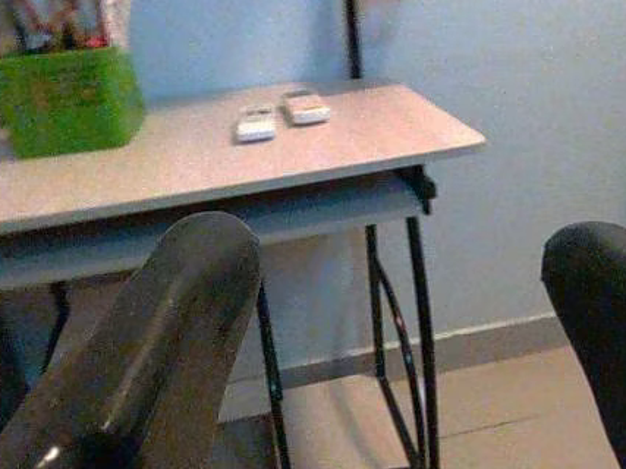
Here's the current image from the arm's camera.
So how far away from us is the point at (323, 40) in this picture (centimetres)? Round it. 99 centimetres.
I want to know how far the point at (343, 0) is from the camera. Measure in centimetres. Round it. 97 centimetres.
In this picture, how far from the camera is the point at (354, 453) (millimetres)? 1061 millimetres.
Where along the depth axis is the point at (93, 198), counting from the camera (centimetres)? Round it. 62 centimetres.
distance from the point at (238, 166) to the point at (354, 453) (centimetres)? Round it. 62 centimetres.
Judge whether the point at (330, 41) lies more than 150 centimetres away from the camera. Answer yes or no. No.
